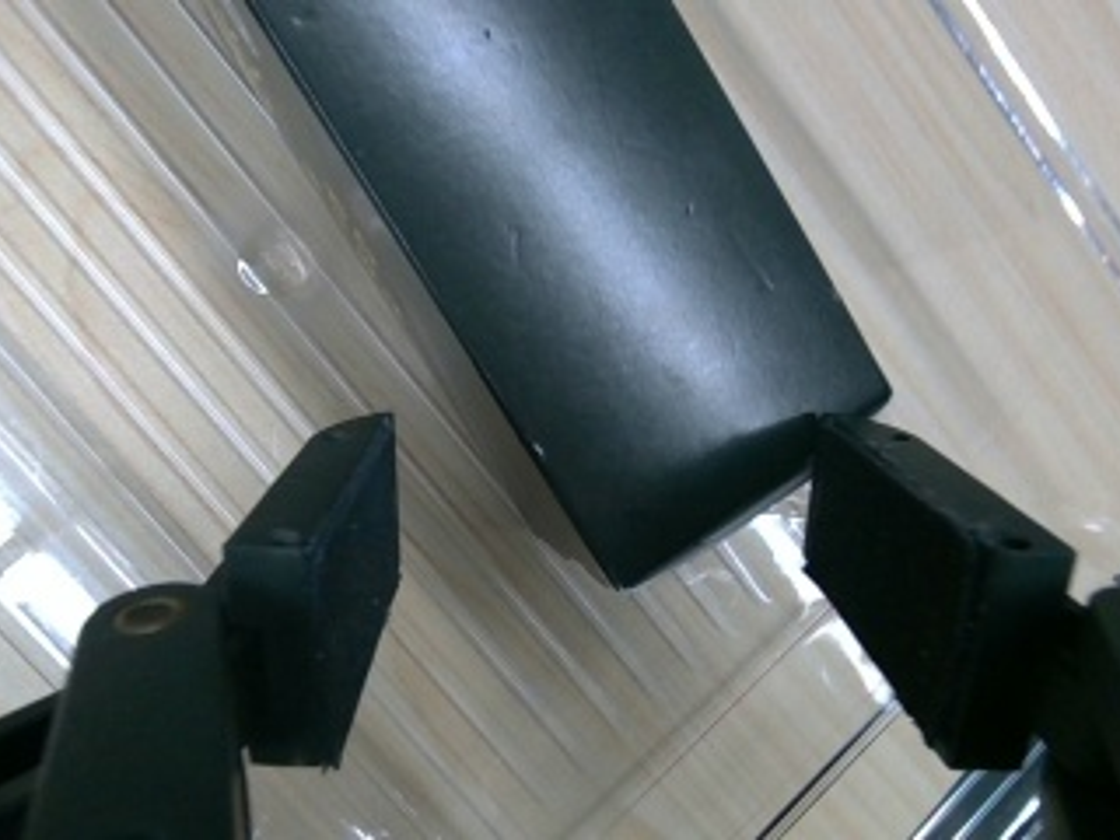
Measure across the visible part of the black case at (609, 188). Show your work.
Physical size ≈ 4.9 cm
Edge pixels: (435, 297), (733, 112)
Apparent size = √((733 − 435)² + (297 − 112)²) = 351 px
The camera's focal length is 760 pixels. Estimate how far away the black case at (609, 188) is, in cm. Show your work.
Depth = focal length × physical size ÷ apparent size = 760 × 4.9 ÷ 351 = 10.6 cm
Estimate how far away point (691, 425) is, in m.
0.103
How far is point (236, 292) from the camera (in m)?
0.142
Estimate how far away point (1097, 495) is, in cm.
18.6
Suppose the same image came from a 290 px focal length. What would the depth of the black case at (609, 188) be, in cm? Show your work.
Depth = focal length × physical size ÷ apparent size = 290 × 4.9 ÷ 351 = 4.0 cm
